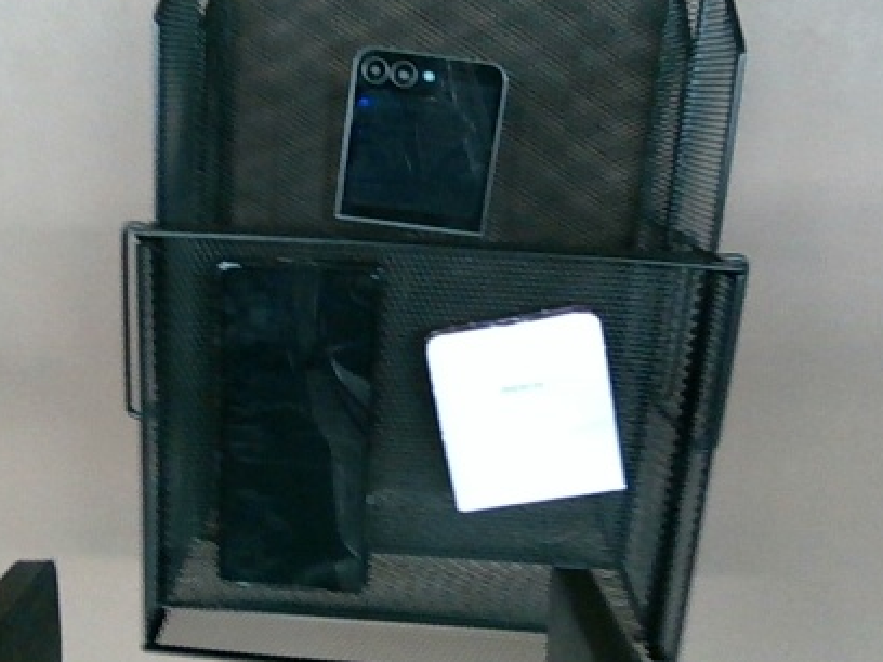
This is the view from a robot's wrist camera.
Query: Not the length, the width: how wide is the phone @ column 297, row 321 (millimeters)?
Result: I'd put it at 70 mm.
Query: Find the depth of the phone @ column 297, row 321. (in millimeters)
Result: Close to 381 mm.
